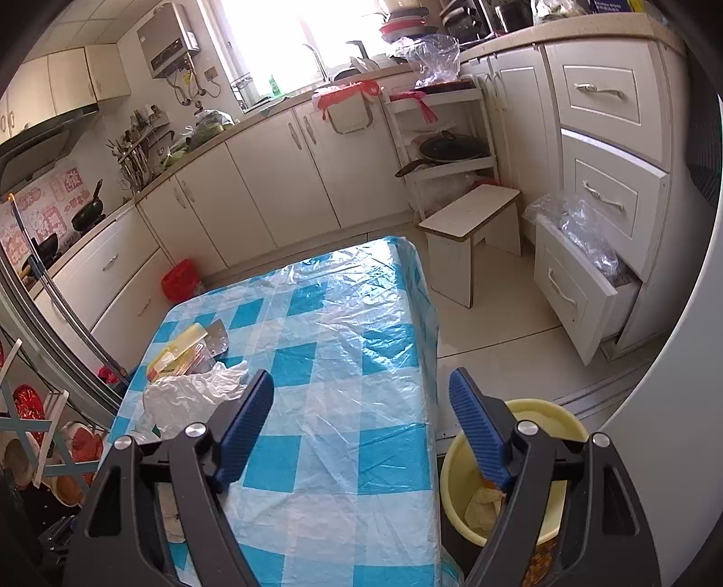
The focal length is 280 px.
In camera coordinates, the surface at (321, 449) has a depth of 21 cm.
Of the surface at (337, 188) and the surface at (307, 283), the one with the larger depth is the surface at (337, 188).
The distance between the camera and the surface at (298, 333) comes out to 33 cm.
From where the picture was taken, the surface at (565, 443) is about 6 cm away.
Taking depth into account, the surface at (463, 331) and the surface at (285, 498) are 70 cm apart.
